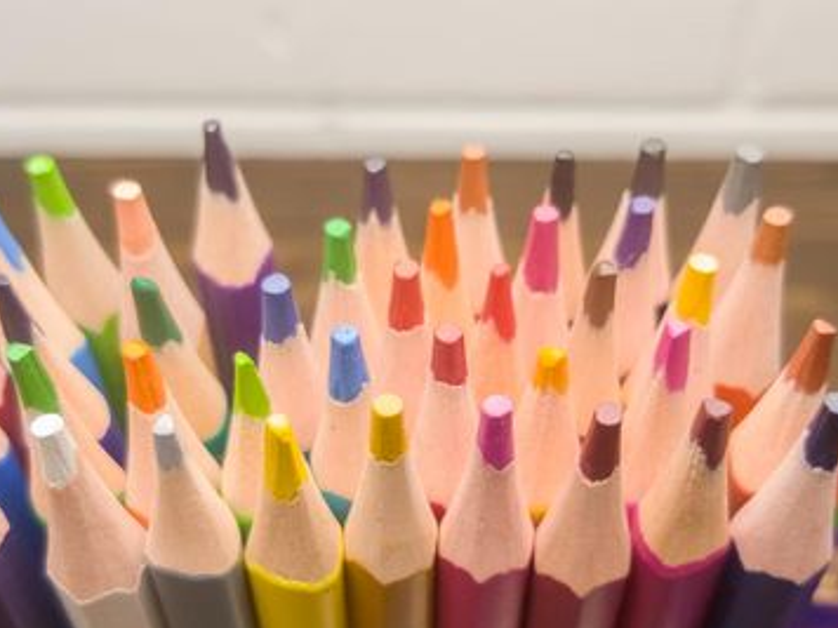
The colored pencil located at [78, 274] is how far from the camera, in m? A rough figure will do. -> About 0.22 m.
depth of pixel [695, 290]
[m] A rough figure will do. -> About 0.20 m.
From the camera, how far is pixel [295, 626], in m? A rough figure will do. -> About 0.20 m.
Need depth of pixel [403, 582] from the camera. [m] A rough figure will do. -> About 0.19 m.
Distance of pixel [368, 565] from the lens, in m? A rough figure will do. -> About 0.19 m.
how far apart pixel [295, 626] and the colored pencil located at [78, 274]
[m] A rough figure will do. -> About 0.04 m.
